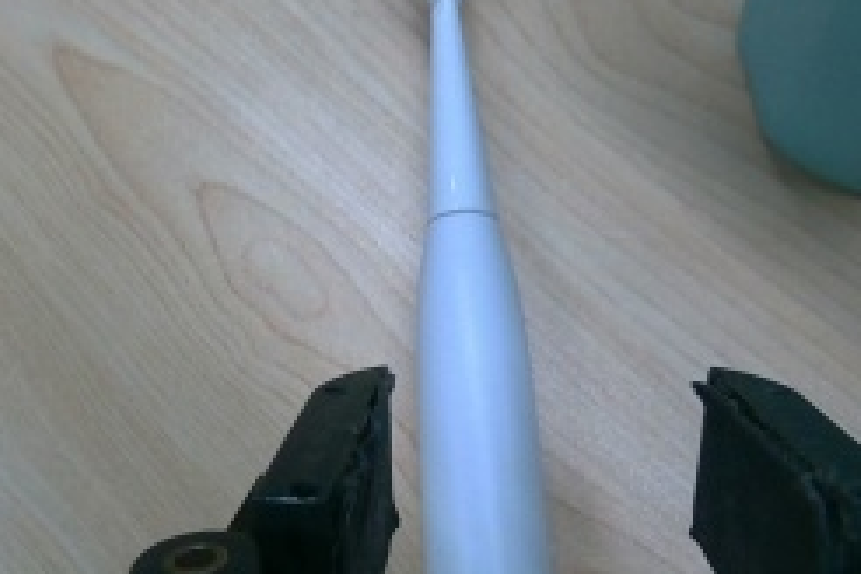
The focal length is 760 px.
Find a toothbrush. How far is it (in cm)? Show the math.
Location: (477, 484)
Edges: (421, 383), (529, 374)
Apparent span = sqrt((529 - 421)^2 + (383 - 374)^2) = 108 px
Actual span: about 2.2 cm
Depth = focal length * actual span / apparent span = 760 * 2.2 / 108 = 15.5 cm
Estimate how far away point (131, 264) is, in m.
0.180
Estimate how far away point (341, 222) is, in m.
0.181
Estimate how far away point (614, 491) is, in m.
0.166
